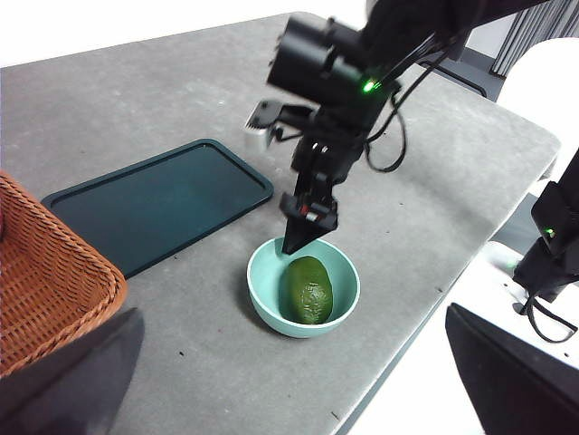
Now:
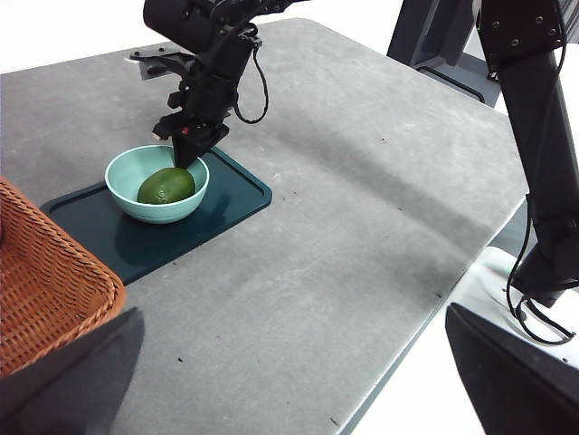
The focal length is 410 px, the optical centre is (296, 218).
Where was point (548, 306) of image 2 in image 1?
[549, 301]
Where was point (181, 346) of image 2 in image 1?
[182, 340]
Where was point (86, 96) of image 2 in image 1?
[86, 90]
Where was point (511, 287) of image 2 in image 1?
[512, 282]
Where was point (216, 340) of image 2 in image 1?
[217, 334]
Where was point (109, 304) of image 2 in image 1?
[110, 297]
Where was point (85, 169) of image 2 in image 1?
[86, 163]
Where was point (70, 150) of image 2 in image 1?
[70, 144]
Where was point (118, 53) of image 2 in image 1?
[119, 47]
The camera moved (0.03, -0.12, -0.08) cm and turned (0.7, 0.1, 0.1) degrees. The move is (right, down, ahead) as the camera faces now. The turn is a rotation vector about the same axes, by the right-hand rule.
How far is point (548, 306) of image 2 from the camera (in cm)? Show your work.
Same point in image 1: (549, 301)
Lens distortion: small
Corrected for the turn = (549, 301) rotated by (-0.7, -0.1, -0.1) degrees = (549, 306)
Disparity in x = 549 - 548 = 1 px, too small to triangulate
Estimated depth ≈ 54.1 cm
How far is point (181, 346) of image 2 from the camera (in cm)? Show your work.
Same point in image 1: (182, 340)
Lens distortion: small
Corrected for the turn = (182, 340) rotated by (-0.7, -0.1, -0.1) degrees = (181, 346)
Disparity in x = 181 - 181 = 0 px, too small to triangulate
Estimated depth ≈ 42.1 cm
